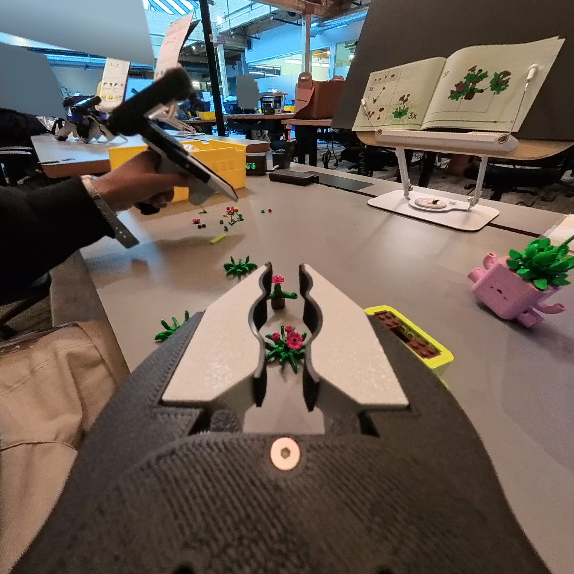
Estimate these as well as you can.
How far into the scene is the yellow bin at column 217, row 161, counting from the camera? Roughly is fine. 23 inches
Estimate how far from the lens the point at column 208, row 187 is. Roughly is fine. 15 inches
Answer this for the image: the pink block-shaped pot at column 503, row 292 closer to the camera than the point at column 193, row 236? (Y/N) Y
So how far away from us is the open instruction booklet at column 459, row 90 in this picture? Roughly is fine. 14 inches
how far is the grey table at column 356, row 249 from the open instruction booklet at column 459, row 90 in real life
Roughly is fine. 11 inches
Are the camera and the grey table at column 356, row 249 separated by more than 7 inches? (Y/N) Y
